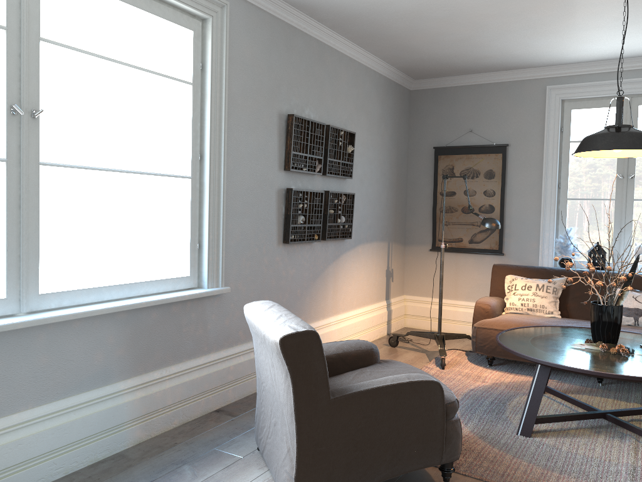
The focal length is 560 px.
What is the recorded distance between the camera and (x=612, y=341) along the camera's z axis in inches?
132

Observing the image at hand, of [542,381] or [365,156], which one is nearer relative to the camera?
[542,381]

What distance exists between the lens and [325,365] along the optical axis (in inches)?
90.0

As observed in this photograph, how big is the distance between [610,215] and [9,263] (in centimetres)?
500

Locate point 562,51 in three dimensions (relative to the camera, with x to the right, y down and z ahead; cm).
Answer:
(212, -164, 490)

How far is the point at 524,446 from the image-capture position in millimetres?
3054

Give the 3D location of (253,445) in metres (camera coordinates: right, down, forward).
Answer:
(-0.36, 1.13, 3.00)

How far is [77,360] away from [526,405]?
2.46 meters

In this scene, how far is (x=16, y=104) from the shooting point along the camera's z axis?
2.42 meters

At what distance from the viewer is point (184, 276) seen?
3.35 metres

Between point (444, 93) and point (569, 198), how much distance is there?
1.71 meters

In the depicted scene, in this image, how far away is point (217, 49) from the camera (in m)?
3.42

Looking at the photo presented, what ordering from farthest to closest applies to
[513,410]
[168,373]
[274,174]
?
[274,174]
[513,410]
[168,373]

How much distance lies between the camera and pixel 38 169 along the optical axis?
2.52 meters

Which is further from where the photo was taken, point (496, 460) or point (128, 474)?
point (496, 460)

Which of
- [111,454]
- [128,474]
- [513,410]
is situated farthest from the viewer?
[513,410]

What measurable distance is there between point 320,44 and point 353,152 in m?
0.97

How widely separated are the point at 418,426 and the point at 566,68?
4270mm

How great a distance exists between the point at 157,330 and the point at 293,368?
1.20 metres

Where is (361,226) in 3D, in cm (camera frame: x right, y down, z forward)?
(39, -11, 530)

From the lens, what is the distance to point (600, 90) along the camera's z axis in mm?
5229

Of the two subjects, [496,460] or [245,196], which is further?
[245,196]

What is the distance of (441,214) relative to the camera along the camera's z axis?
19.7 ft
